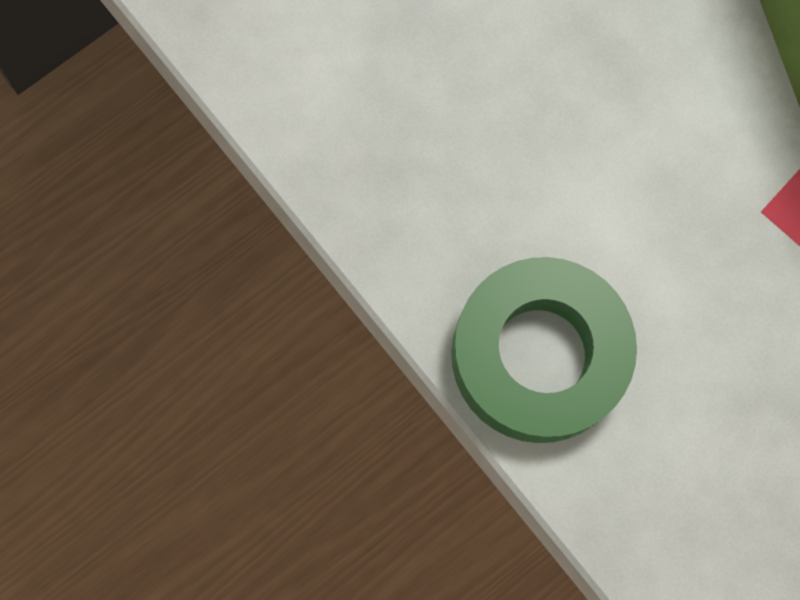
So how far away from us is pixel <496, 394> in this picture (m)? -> 0.49 meters
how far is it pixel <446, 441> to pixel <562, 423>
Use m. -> 0.82 meters
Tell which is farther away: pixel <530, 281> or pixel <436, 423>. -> pixel <436, 423>
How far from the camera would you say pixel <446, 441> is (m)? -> 1.31 meters
